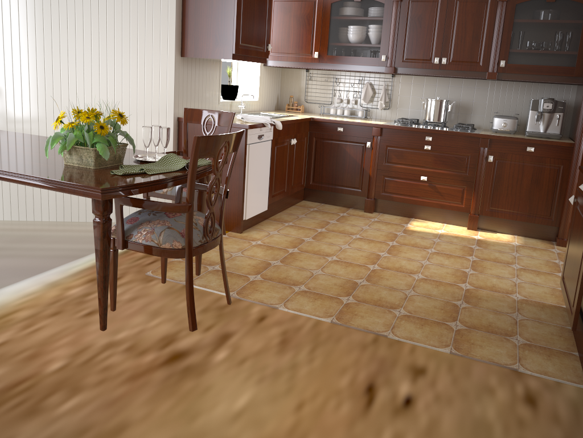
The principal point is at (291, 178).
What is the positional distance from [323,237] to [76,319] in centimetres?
192

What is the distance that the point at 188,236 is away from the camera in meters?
1.86

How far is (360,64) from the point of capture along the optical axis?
4566 mm

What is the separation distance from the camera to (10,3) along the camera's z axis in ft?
11.3

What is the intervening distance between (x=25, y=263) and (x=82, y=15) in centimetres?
173

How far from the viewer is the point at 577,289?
2.30 meters

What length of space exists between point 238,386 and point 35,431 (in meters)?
0.69

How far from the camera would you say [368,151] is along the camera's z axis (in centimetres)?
454

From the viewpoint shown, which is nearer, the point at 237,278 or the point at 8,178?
the point at 8,178

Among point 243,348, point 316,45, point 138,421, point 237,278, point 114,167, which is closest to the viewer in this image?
point 138,421

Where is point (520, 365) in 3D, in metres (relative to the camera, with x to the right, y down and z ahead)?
(0.99, 0.81, 2.18)

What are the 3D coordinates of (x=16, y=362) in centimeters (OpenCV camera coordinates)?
(-108, 72, 198)

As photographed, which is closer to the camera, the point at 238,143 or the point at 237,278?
the point at 238,143

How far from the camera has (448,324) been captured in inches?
99.3

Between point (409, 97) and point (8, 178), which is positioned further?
point (409, 97)

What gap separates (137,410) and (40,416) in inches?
12.4

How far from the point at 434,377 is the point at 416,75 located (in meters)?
3.22

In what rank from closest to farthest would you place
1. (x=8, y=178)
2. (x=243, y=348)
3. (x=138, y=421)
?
1. (x=138, y=421)
2. (x=8, y=178)
3. (x=243, y=348)

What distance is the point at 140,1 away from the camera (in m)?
3.55

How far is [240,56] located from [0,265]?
2052 millimetres

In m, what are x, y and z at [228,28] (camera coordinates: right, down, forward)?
(-0.44, -1.05, 3.54)

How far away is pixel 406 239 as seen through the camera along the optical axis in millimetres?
3876

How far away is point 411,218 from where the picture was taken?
449 cm
